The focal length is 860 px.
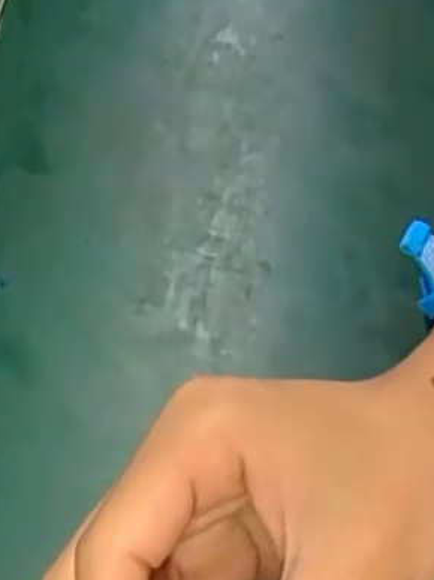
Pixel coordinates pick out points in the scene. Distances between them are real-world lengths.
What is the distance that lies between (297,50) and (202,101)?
5.9 centimetres

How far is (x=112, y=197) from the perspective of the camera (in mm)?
383

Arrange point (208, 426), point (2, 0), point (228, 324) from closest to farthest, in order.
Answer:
point (208, 426) → point (228, 324) → point (2, 0)

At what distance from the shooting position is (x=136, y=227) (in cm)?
37.5

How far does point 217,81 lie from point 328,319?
137 millimetres

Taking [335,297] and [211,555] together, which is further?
[335,297]

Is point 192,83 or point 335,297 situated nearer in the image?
point 335,297

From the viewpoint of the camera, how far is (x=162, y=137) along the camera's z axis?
0.392m

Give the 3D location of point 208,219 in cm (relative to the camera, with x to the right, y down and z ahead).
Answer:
(-0.4, -3.1, 37.6)

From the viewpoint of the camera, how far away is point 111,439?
32.6cm

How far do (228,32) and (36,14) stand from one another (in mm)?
97

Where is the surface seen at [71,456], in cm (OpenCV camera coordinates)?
(-5.4, 6.2, 32.4)

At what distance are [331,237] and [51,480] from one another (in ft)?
0.504

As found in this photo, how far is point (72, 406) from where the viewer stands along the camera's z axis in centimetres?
33.4

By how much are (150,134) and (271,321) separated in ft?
0.355

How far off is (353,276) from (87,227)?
0.118 m

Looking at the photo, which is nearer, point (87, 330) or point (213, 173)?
point (87, 330)

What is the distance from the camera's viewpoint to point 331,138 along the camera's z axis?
15.80 inches

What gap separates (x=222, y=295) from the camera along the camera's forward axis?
356 millimetres

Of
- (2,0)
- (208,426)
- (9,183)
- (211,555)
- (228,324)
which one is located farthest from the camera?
(2,0)

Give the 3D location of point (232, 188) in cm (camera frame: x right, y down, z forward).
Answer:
(0.7, -4.6, 38.5)

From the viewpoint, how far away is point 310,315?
0.356 meters

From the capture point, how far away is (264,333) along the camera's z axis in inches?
13.81
